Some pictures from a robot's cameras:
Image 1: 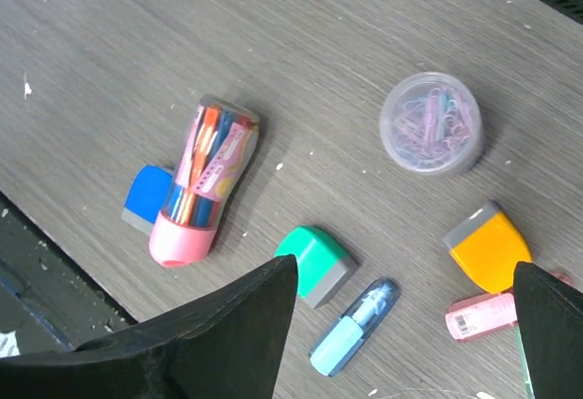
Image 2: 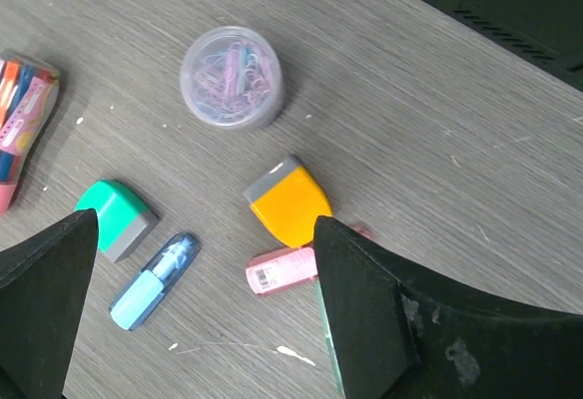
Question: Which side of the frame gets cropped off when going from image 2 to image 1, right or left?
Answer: right

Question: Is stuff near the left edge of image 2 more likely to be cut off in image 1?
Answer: no

